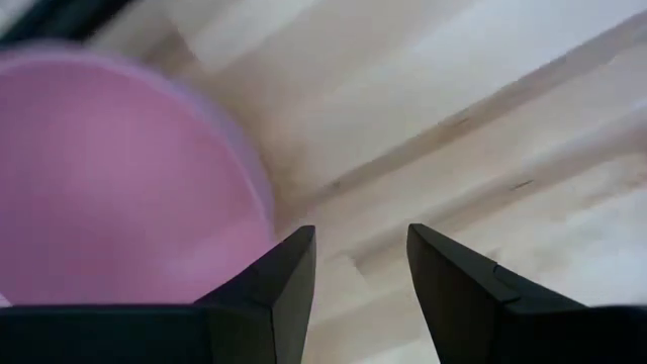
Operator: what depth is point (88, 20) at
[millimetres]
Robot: approx. 173 mm
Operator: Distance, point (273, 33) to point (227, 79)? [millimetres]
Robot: approx. 35 mm
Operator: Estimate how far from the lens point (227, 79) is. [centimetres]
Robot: approx. 17.6 cm
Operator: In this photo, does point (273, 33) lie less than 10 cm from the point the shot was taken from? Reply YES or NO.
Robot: NO
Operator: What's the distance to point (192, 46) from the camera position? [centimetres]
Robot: approx. 17.2 cm
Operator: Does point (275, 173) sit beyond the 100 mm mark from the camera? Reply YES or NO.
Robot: YES
